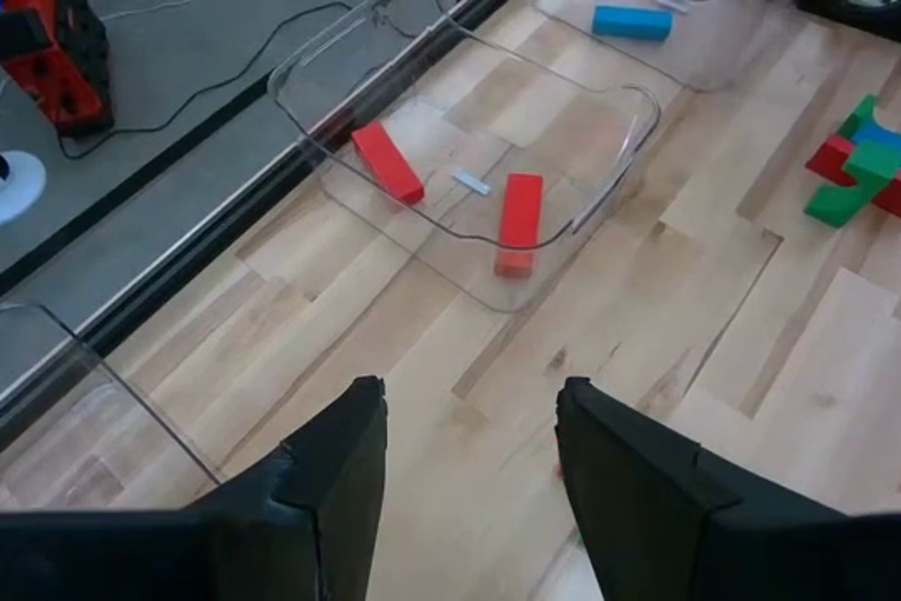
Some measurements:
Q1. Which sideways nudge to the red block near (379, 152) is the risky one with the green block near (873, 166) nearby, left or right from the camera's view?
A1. right

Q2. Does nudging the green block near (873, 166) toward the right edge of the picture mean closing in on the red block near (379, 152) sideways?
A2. no

